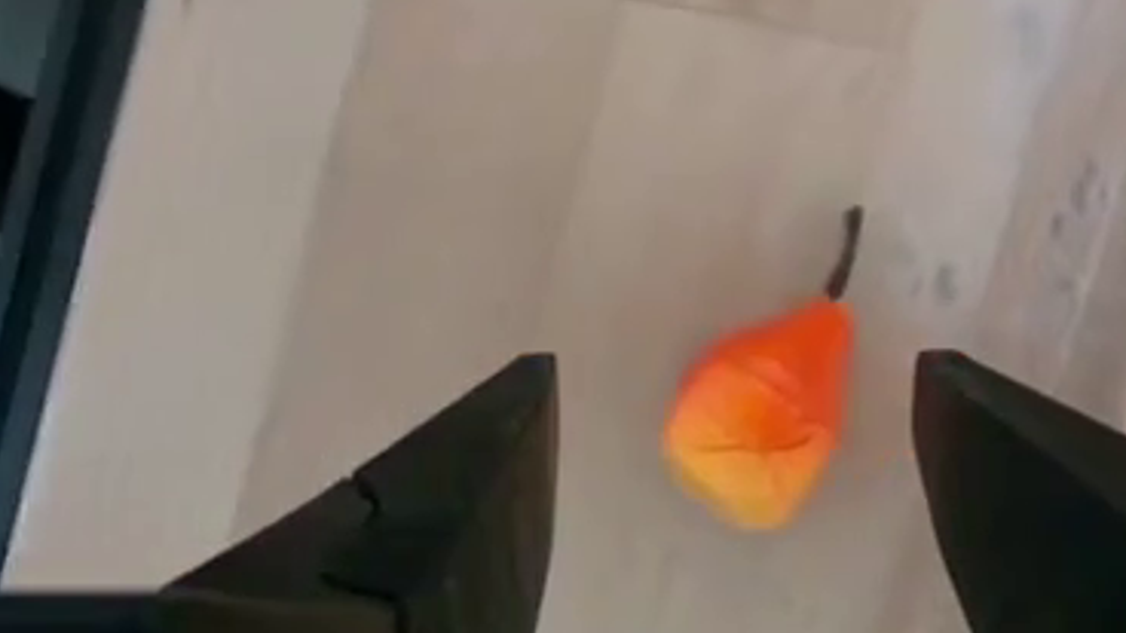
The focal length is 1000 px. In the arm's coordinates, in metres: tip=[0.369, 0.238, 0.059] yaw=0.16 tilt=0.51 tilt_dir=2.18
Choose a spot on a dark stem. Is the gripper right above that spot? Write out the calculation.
Dark stem: at (849, 252)
Spot straight below the gripper: (769, 376)
Error right in the picture: about 0.011 m
Error up in the picture: about 0.019 m
Picture right, in the arm's axes = (cos(yaw), sin(yaw)) = (cos(0.16), sin(0.16)) = (0.987, 0.159)
Picture up, in the arm's axes = (-sin(yaw), cos(yaw)) = (-0.159, 0.987)
Move = error right * picture right + error up * picture up = 0.011 * (0.987, 0.159) + 0.019 * (-0.159, 0.987) = (0.008, 0.021) m
Target = tip + move = (0.369, 0.238) + (0.008, 0.021) = (0.377, 0.259) m
Distance to move = sqrt(0.008^2 + 0.021^2) = 0.022 m
Lined up (within 0.02 m)? 0.022 >= 0.02, so no
